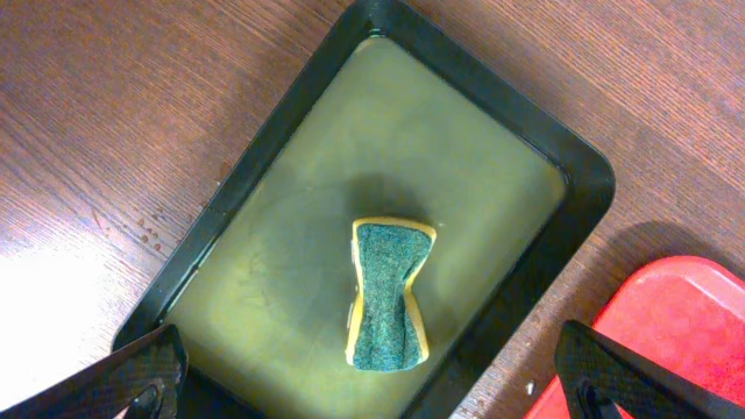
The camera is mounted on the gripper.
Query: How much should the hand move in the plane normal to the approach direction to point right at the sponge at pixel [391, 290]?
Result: Right: 1.1 cm, then down: 7.1 cm.
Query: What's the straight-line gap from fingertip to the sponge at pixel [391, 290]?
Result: 13.3 cm.
